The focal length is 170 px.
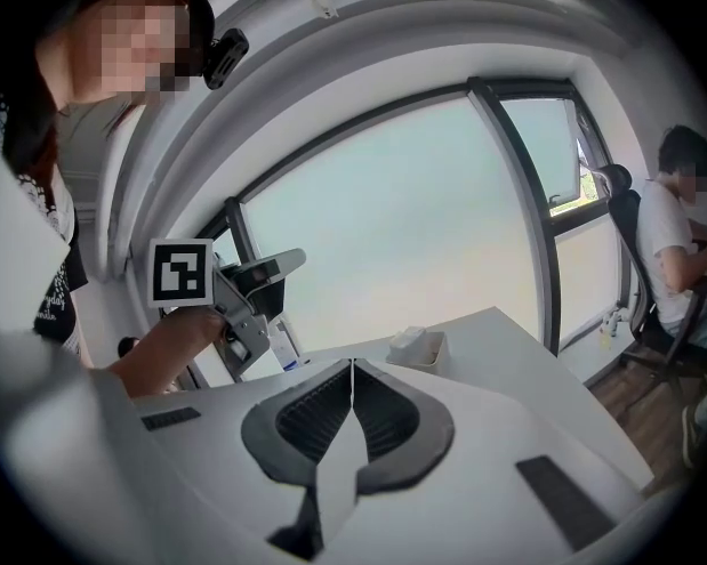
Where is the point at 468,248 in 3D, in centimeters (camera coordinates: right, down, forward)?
(58.4, -17.2, 77.2)

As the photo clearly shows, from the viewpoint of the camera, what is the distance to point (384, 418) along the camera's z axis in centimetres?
7.5

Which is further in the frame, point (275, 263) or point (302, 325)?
point (302, 325)

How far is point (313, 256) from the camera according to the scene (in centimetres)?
99.3

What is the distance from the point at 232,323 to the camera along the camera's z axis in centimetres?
15.5

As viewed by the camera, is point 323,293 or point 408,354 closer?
point 408,354

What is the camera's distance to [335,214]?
90.5 centimetres

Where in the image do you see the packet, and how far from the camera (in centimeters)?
(408, 337), 37.2 centimeters

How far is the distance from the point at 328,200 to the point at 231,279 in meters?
0.866

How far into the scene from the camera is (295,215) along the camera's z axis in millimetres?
965

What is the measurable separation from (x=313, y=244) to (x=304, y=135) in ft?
1.977

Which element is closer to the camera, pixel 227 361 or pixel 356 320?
pixel 227 361

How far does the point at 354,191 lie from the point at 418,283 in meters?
0.596

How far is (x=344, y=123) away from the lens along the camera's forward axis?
0.716 meters

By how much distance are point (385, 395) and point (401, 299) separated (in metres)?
0.880

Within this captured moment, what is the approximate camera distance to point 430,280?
33.83 inches

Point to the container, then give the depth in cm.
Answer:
(426, 354), 38.0 cm

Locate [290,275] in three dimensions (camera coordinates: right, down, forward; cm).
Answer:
(-39.9, -4.3, 106.4)

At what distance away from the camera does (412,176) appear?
763mm
